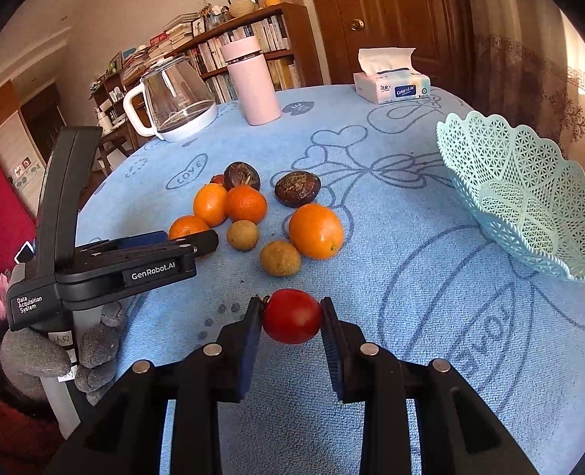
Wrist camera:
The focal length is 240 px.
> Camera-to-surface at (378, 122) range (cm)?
29.7
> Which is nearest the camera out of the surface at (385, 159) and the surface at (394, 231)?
surface at (394, 231)
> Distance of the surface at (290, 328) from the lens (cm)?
10.1
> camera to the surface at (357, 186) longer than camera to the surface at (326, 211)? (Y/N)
Y
